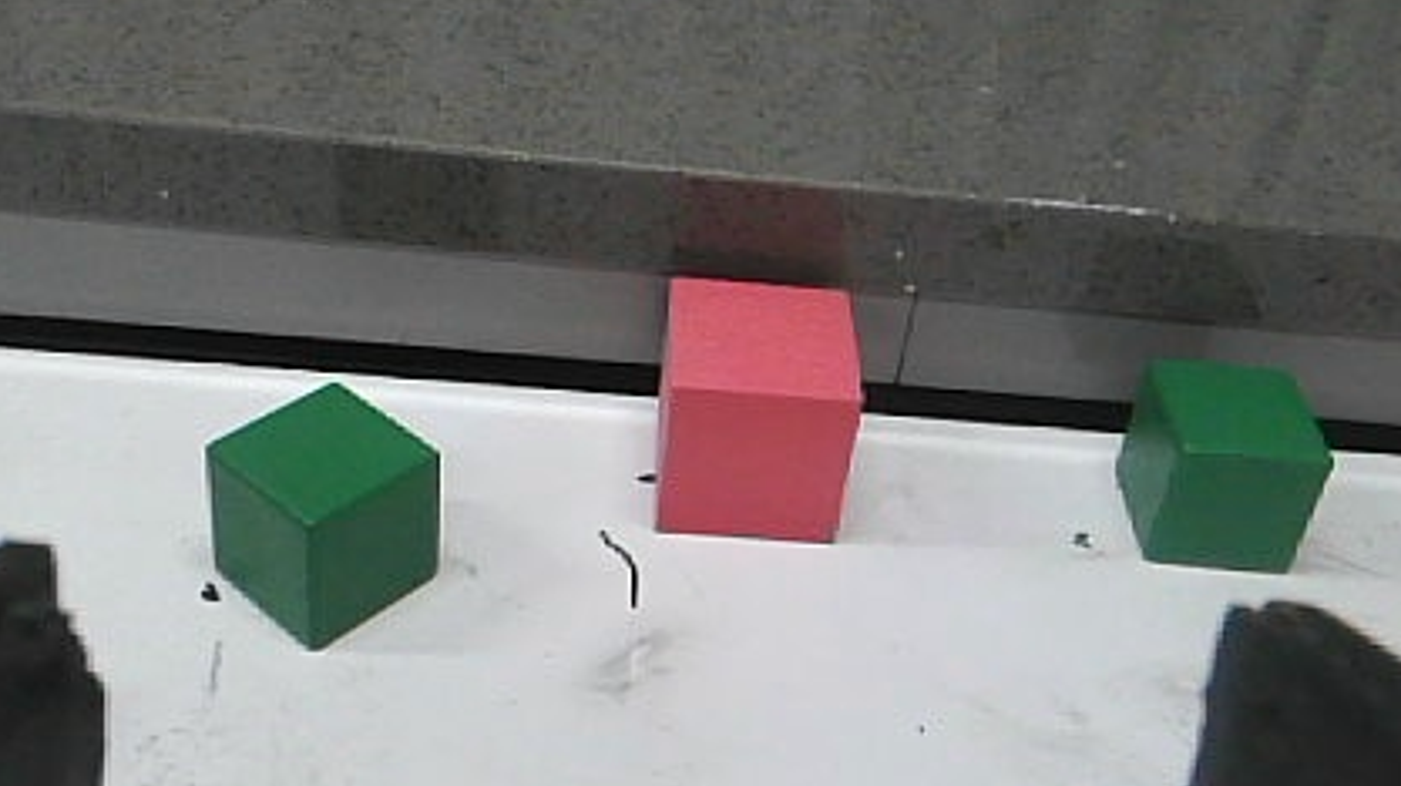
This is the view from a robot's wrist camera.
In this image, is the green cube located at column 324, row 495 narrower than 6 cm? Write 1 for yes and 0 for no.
0
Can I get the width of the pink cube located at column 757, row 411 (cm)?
6.0 cm
